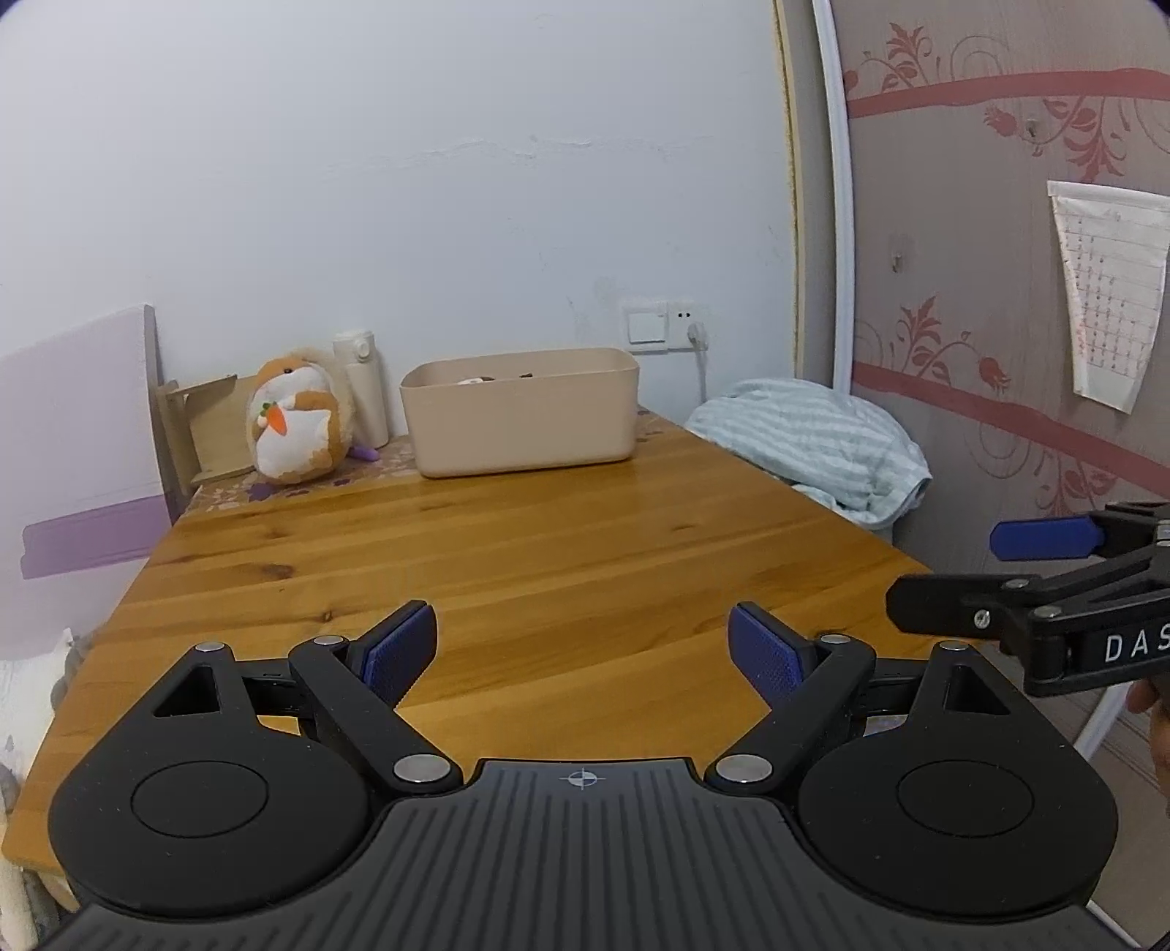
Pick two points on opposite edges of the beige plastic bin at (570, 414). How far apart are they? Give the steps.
Real size: about 27.7 cm
Edges: (407, 421), (636, 401)
Apparent size = sqrt((636 - 407)^2 + (421 - 401)^2) = 230 px
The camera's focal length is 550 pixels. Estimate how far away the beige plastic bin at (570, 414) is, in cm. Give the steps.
Depth = focal length * real size / apparent size = 550 * 27.7 / 230 = 66.2 cm
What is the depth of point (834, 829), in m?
0.047
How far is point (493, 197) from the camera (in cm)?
79.1
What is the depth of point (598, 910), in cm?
4.0
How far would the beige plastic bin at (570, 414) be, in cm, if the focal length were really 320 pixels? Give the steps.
Depth = focal length * real size / apparent size = 320 * 27.7 / 230 = 38.5 cm
